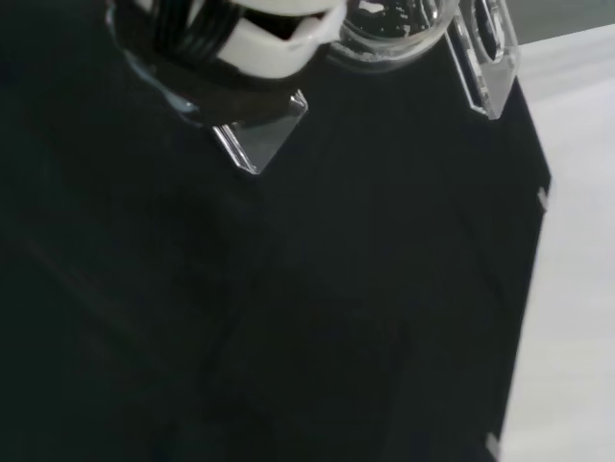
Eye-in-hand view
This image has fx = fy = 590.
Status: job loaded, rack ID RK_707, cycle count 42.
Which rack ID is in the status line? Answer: The rack ID is RK_707.
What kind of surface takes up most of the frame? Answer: It's a plain, dark, nearly black flat surface.
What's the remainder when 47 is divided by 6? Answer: The remainder is 5.
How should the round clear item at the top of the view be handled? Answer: Gently, with a light grip.
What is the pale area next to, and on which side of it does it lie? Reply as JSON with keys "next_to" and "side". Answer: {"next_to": "black surface", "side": "right"}
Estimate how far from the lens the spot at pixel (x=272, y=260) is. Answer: about 45.0 cm
